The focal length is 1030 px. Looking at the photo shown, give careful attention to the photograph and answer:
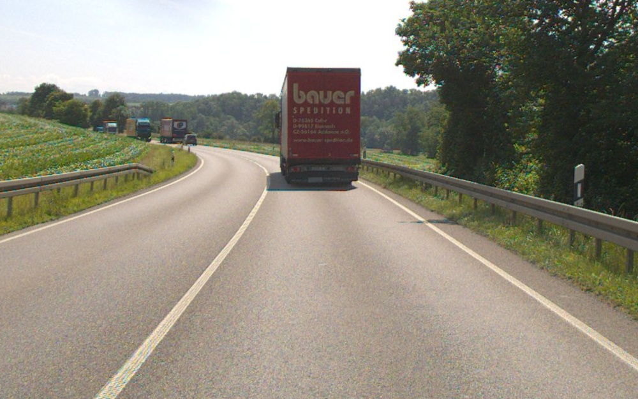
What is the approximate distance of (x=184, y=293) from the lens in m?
10.6

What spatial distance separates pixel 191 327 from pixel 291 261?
4.83 metres

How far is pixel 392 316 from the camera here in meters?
9.28

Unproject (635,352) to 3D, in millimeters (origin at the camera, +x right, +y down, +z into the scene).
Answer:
(2370, 1093, 7705)

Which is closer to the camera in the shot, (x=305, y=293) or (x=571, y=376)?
(x=571, y=376)

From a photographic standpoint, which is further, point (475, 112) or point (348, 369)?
point (475, 112)

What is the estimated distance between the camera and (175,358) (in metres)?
7.50

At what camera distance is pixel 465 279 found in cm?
1182

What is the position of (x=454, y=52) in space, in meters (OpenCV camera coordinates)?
(4.55, -4.73, 34.33)

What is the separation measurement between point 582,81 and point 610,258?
33.5ft

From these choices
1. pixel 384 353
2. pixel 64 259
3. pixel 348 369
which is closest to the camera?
pixel 348 369

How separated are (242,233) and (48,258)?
4549 mm

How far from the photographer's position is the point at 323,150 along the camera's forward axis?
3470cm

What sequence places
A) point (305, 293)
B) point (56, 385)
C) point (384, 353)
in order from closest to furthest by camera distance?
point (56, 385) < point (384, 353) < point (305, 293)

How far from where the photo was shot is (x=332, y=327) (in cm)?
866

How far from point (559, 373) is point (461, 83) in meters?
29.8

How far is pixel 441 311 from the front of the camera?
944 cm

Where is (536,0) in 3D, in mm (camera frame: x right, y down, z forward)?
(5462, -4725, 25441)

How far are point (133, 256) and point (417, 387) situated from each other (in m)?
8.07

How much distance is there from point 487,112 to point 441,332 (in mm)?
28112

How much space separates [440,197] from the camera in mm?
26781

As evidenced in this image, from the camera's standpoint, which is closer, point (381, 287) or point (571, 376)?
point (571, 376)

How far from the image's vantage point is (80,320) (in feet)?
29.7
